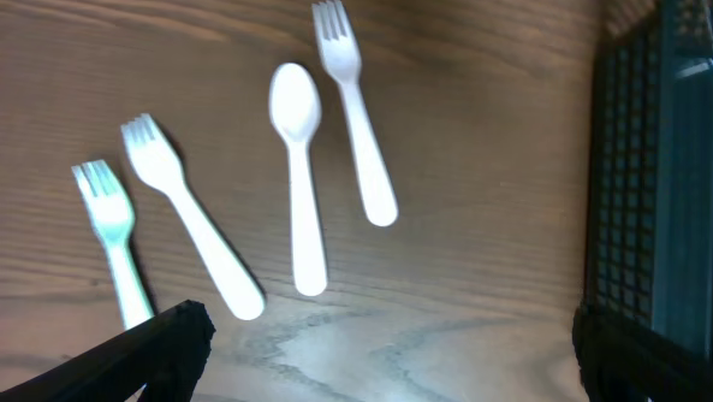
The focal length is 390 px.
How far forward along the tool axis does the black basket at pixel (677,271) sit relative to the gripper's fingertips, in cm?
16.6 cm

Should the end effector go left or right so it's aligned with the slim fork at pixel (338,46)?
left

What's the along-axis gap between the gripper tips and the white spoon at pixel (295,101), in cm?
19.7 cm

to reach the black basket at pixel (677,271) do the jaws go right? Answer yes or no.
yes

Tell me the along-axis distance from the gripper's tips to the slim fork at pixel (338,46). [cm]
22.2 cm

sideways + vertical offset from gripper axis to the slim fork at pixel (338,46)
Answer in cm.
3.5 cm left, then 3.9 cm up

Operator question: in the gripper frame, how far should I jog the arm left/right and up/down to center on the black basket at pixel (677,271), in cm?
22.1 cm right, then 11.6 cm down

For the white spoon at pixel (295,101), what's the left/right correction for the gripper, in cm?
6.4 cm left

